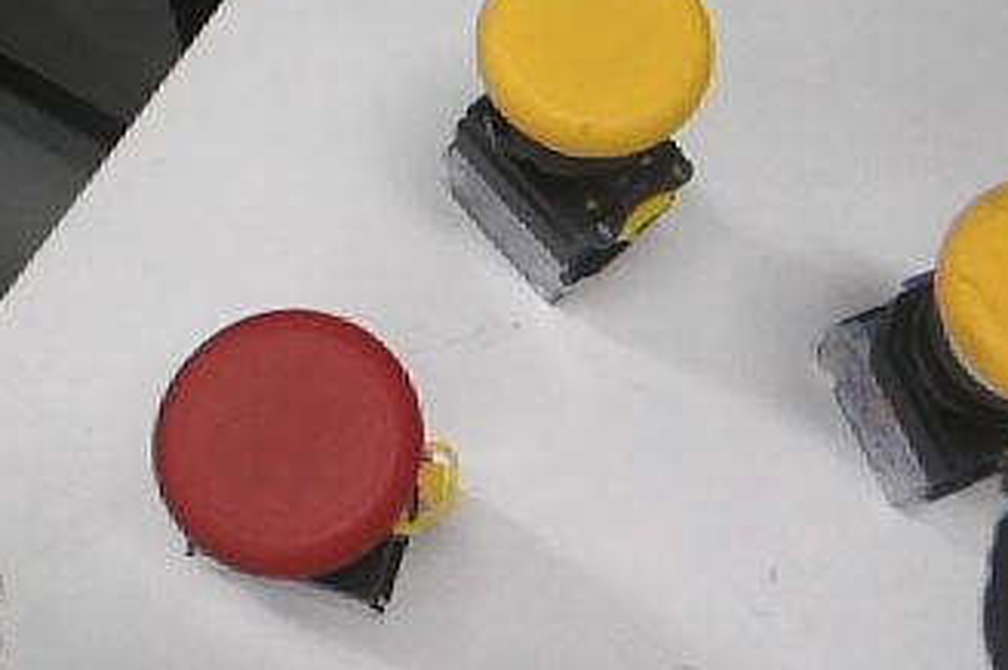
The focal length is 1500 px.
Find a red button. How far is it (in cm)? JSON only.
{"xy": [290, 419], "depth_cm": 21.3}
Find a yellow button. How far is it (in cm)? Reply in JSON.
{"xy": [591, 26], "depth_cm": 23.8}
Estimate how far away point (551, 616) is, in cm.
27.7
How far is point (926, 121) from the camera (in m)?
0.319
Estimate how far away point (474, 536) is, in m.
0.281
